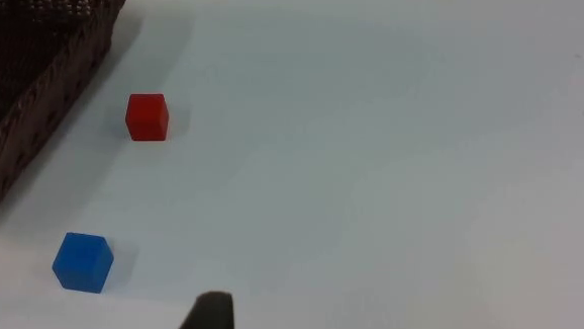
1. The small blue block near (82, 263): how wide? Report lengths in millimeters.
It's about 38 millimeters across.
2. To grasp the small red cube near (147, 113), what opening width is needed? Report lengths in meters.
The small red cube near (147, 113): about 0.035 meters.
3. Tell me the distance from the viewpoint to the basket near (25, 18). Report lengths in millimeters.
Somewhere near 635 millimeters.
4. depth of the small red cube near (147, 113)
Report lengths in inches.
Looks like 20.4 inches.
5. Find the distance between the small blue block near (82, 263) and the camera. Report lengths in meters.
0.423 meters, roughly.
